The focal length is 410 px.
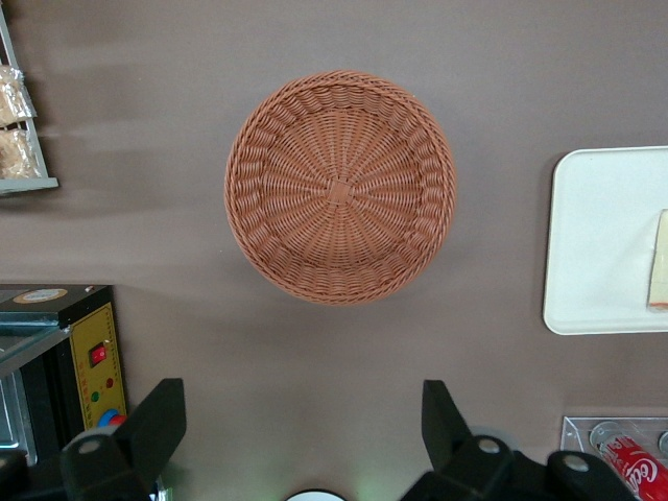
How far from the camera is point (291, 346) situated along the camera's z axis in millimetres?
623

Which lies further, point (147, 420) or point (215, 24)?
point (215, 24)

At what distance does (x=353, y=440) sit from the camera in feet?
2.158

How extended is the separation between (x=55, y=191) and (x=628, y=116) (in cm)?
79.8

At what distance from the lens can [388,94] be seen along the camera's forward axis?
48.1 cm

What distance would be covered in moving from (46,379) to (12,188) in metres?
0.249

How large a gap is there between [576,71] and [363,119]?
0.283 m

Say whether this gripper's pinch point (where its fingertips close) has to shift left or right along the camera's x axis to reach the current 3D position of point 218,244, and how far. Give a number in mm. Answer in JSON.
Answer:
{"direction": "left", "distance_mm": 160}

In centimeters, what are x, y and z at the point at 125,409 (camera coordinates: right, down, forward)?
(-33.9, 24.7, 64.6)

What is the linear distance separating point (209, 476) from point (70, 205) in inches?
19.25

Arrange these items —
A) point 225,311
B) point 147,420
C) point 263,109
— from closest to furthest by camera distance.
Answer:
point 147,420 < point 263,109 < point 225,311

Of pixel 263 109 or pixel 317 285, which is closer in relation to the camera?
pixel 263 109

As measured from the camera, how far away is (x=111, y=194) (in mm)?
578

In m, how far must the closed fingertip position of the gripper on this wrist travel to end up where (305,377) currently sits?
0.492

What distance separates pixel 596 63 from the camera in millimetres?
520

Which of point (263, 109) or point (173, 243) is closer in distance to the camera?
point (263, 109)

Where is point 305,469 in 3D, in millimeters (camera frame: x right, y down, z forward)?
(-53, 356, 673)

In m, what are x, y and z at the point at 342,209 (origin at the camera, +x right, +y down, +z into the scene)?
(0.008, -0.064, 0.558)

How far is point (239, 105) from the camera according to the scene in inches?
21.43

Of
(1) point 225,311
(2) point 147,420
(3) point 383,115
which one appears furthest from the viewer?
(1) point 225,311

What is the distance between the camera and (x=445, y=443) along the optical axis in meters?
0.116

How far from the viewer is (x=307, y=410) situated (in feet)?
2.125

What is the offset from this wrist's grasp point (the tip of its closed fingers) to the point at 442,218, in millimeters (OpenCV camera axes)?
(146, -100, 352)

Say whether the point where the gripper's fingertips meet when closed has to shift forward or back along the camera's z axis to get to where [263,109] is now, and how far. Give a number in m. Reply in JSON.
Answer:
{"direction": "forward", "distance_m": 0.326}

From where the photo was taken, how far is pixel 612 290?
58.4cm

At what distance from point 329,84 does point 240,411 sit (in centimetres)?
50.9

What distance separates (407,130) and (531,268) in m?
0.270
